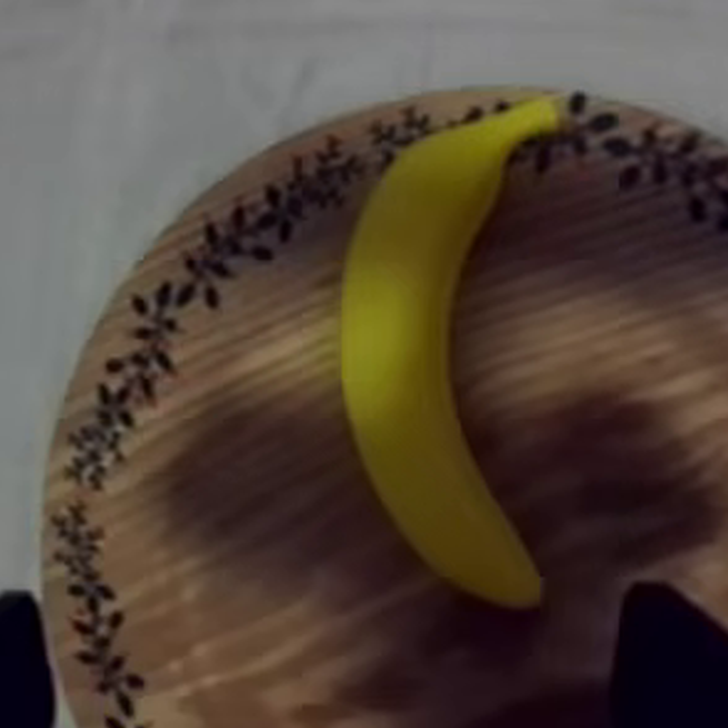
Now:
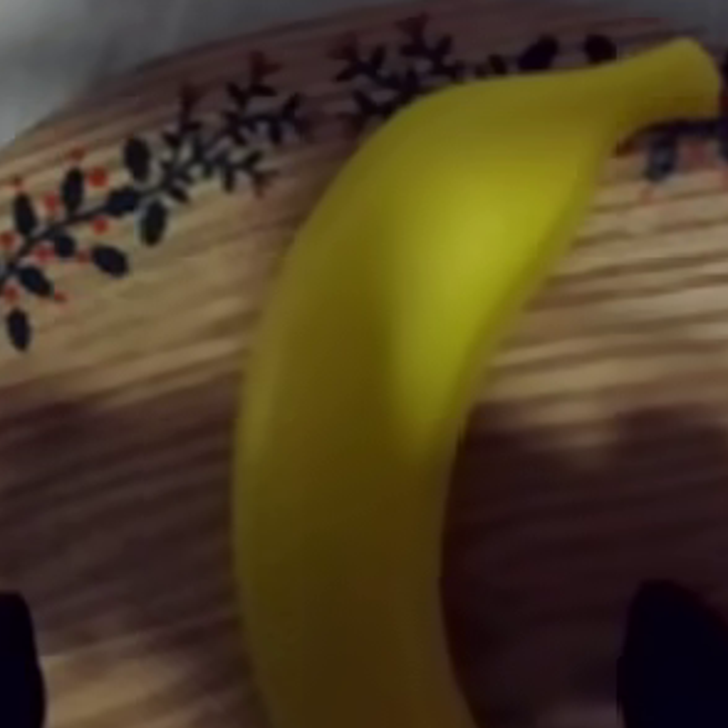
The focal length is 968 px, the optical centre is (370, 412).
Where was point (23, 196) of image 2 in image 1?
[211, 224]
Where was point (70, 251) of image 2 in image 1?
[239, 252]
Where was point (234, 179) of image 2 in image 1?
[325, 202]
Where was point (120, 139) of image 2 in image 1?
[262, 188]
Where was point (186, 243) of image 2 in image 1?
[303, 239]
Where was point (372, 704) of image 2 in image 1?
[415, 443]
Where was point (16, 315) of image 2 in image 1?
[209, 289]
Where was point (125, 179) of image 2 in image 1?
[267, 208]
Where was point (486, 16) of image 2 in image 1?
[444, 101]
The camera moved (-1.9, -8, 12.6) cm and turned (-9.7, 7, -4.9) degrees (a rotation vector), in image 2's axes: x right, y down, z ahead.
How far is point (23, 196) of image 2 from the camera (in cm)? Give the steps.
In image 1: (211, 224)
Lens distortion: too large to triangulate
Estimated depth ≈ 16.3 cm
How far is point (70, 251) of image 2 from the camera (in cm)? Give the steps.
In image 1: (239, 252)
Lens distortion: too large to triangulate
Estimated depth ≈ 16.4 cm
